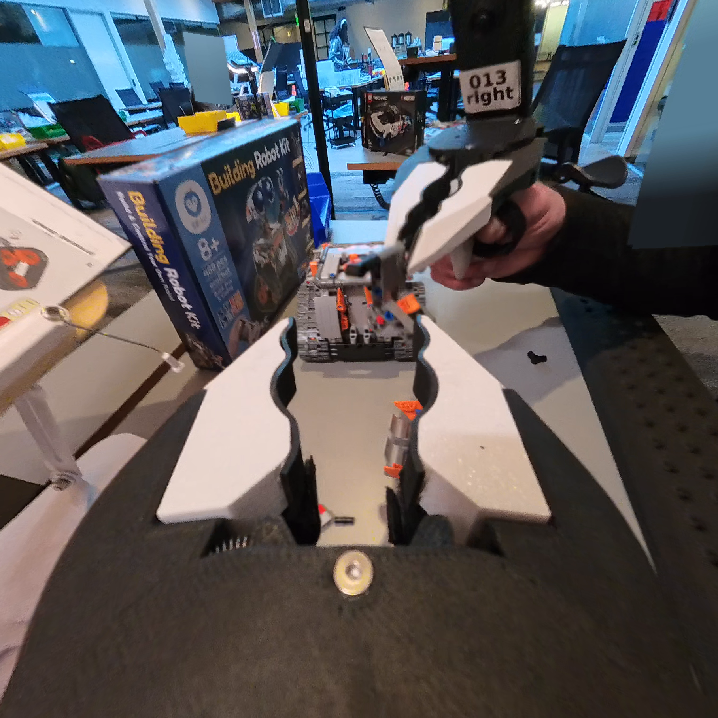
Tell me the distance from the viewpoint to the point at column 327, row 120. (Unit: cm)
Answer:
472.8 centimeters
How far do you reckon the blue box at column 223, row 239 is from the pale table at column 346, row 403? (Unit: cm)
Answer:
22.2 centimeters
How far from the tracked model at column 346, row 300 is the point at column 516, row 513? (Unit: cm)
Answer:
30.7 centimeters
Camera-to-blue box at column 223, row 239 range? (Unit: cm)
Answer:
33.7 centimeters
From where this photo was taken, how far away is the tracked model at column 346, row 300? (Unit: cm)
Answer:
35.1 centimeters
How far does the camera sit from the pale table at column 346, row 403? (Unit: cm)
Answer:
35.5 centimeters
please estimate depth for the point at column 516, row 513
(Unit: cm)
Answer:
6.2 centimeters
